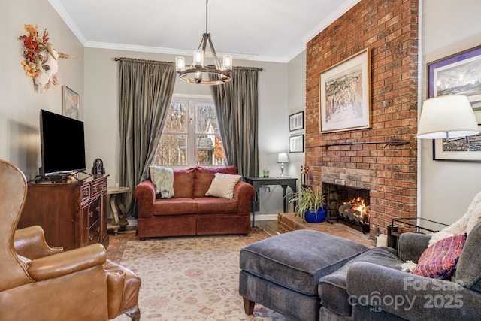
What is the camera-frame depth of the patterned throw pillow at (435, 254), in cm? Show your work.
Edge pixels: (457, 235), (441, 279)
Actual size parallel to the image plane: about 22.6 cm
Apparent size = sqrt((457 - 441)^2 + (279 - 235)^2) = 47 px
Focal length: about 300 px
Depth = focal length * actual size / apparent size = 300 * 22.6 / 47 = 144.3 cm
